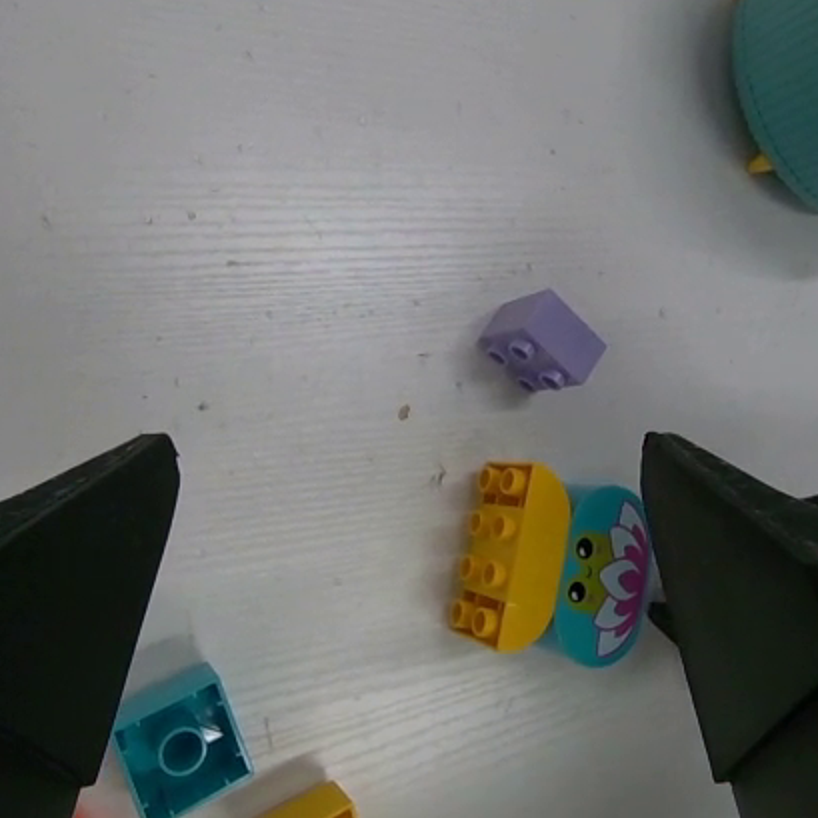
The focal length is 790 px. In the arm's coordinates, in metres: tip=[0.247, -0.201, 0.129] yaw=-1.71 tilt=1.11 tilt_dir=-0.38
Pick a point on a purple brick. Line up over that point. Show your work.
Purple brick: pixel (541, 343)
Where the gripper would land: (258, 470)
Gap right in the picture ≈ 0.091 m
Gap up in the picture ≈ 0.044 m
Picture right, in the arm's axes = (cos(yaw), sin(yaw)) = (cos(-1.71), sin(-1.71)) = (-0.139, -0.990)
Picture up, in the arm's axes = (-sin(yaw), cos(yaw)) = (0.990, -0.139)
Move = gap right × picture right + gap up × picture up = 0.091 × (-0.139, -0.990) + 0.044 × (0.990, -0.139) = (0.031, -0.096) m
New position = tip + move = (0.247, -0.201) + (0.031, -0.096) = (0.278, -0.297) m
Distance to move = √(0.031² + (-0.096)²) = 0.101 m
Lined up before moving (within 0.02 m)? 0.101 ≥ 0.02, so no
